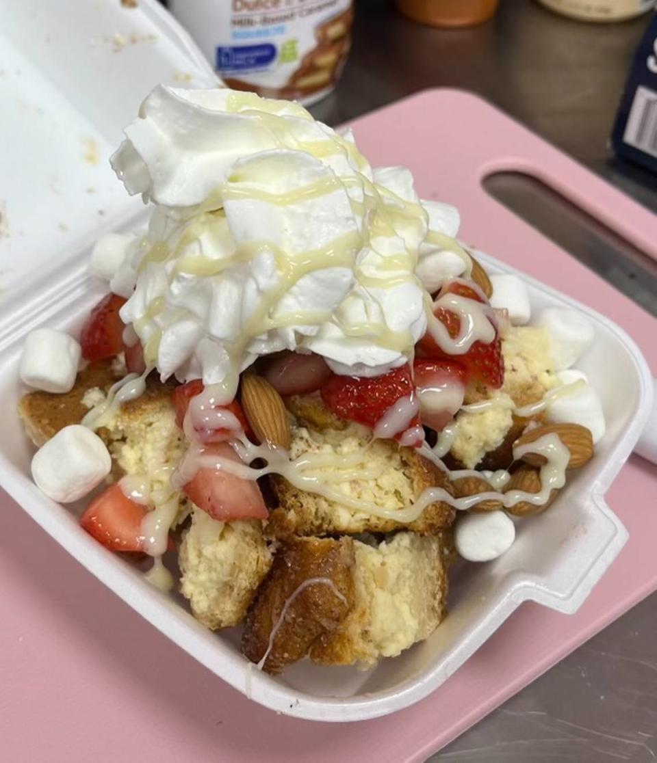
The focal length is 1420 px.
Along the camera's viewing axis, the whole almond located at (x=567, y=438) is 36.6 centimeters out.
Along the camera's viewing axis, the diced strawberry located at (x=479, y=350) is 36.5 centimeters out.
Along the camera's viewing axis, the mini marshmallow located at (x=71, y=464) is 35.1 centimeters out.
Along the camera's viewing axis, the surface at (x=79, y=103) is 47.0 centimeters out.
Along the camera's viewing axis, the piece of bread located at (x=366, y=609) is 34.3 centimeters out.
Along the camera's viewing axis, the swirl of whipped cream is 32.9 centimeters out.
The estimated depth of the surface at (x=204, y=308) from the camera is 34.2 centimeters.
